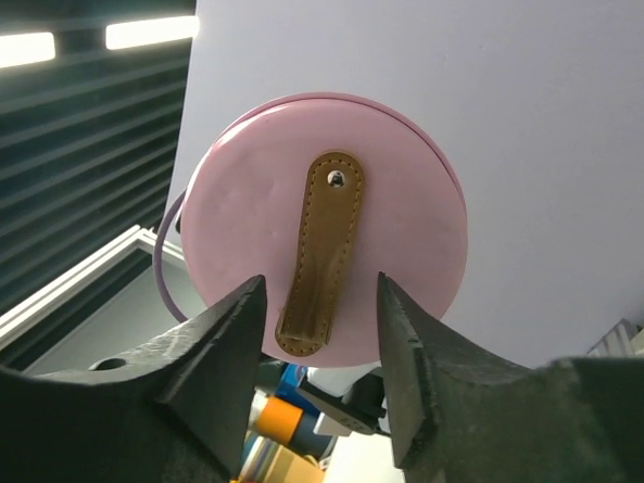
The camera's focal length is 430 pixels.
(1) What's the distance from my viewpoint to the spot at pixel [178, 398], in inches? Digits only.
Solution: 2.7
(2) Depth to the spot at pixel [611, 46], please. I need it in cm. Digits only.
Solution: 51.6
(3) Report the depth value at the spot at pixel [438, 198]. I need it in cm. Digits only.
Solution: 14.5
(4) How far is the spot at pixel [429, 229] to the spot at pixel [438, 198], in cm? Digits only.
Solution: 1.2
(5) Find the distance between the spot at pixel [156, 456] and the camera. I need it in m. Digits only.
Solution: 0.066
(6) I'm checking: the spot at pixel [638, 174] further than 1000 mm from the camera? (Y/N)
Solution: N
